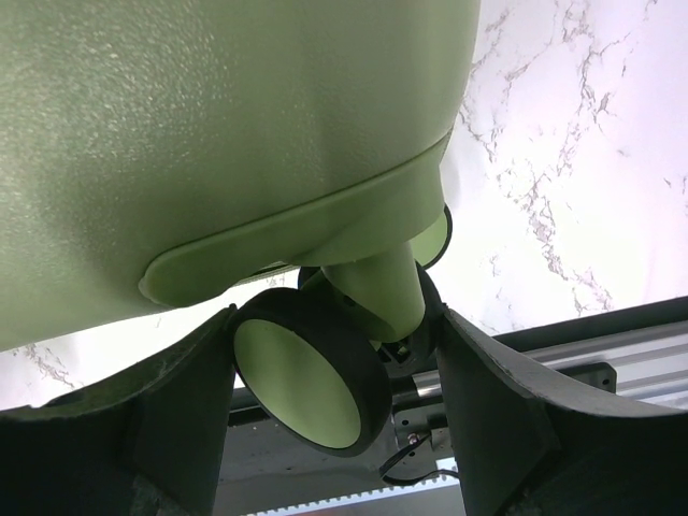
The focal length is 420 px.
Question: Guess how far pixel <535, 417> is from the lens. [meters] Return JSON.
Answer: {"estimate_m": 0.071}

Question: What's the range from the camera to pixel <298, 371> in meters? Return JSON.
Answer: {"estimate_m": 0.116}

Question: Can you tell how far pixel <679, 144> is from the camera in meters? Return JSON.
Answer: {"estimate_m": 0.297}

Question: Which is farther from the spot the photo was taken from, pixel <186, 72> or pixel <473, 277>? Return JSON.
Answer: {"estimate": "pixel <473, 277>"}

